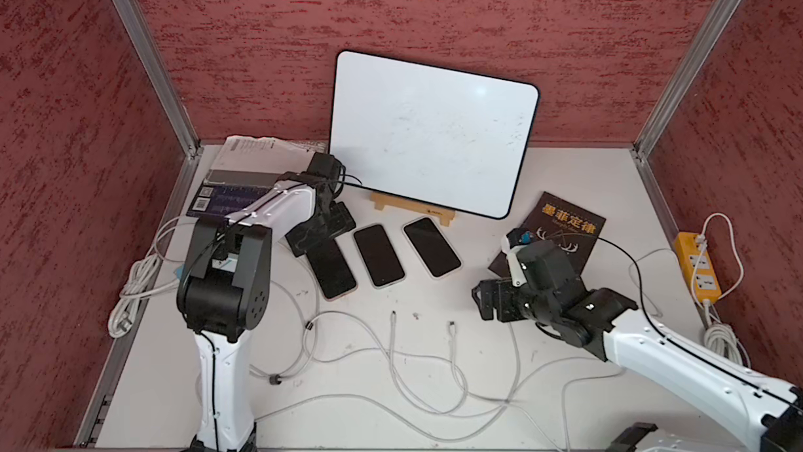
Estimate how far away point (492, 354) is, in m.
0.888
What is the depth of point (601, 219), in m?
1.065
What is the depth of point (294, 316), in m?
0.942
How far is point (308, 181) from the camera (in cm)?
75.8
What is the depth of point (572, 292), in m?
0.655
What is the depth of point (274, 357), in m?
0.882
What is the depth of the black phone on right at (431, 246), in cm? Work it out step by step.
Actual size ~ 15.0 cm
Edges: (412, 219), (450, 273)
Size in the image = sqrt((450 - 412)**2 + (273 - 219)**2) = 66 px
Focal length ~ 470 px
Depth = focal length * actual size / size in the image = 470 * 15.0 / 66 = 106.8 cm
